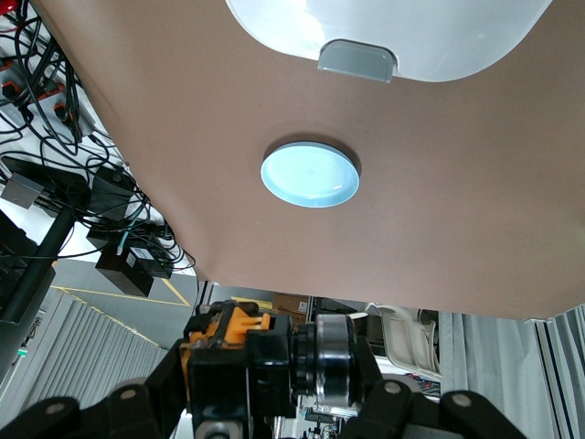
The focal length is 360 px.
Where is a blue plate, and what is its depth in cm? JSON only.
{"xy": [308, 174], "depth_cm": 67.2}
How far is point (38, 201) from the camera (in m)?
0.891
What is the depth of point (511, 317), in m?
1.176
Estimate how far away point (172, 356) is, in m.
0.135
